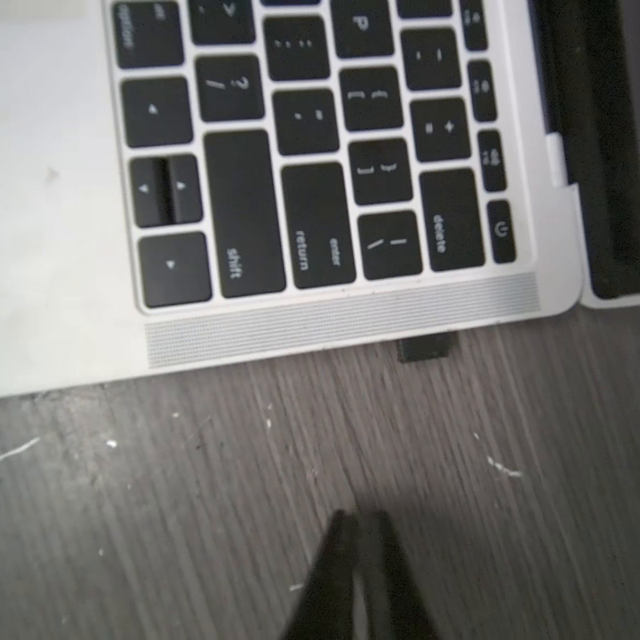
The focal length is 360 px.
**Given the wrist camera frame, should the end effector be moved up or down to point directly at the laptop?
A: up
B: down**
A: up

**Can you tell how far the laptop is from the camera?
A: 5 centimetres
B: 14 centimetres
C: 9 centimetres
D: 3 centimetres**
C: 9 centimetres

